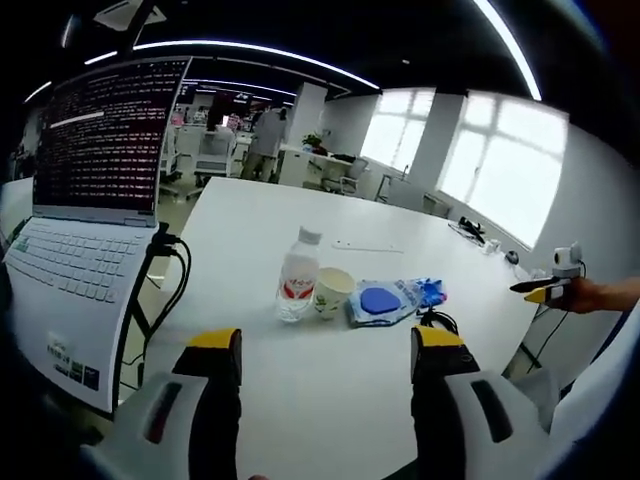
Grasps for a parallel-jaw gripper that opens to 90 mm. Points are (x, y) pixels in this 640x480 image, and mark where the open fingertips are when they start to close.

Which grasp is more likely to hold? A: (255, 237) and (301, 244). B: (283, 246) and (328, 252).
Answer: B

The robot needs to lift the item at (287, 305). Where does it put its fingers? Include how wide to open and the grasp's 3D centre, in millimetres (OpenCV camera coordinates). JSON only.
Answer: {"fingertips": [[279, 243], [331, 256]], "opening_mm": 76, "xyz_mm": [-30, 16, 298]}

